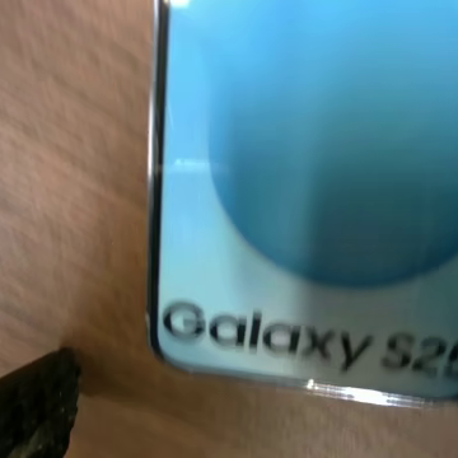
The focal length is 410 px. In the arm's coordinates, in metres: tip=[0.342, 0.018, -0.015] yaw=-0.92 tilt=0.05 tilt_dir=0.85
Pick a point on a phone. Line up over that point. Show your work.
Phone: pixel (373, 126)
Going straight down, the gripper lands at: (272, 376)
Gap right in the image ≈ 0.016 m
Gap up in the image ≈ 0.058 m
Image right, in the arm's axes = (cos(yaw), sin(yaw)) = (cos(-0.92), sin(-0.92)) = (0.606, -0.796)
Image up, in the arm's axes = (-sin(yaw), cos(yaw)) = (0.796, 0.606)
Move = gap right · image right + gap up · image up = 0.016 · (0.606, -0.796) + 0.058 · (0.796, 0.606) = (0.056, 0.022) m
New position = tip + move = (0.342, 0.018) + (0.056, 0.022) = (0.398, 0.040) m
Length of the move = √(0.056² + 0.022²) = 0.060 m
Lined up already (within 0.02 m)? 0.060 ≥ 0.02, so no
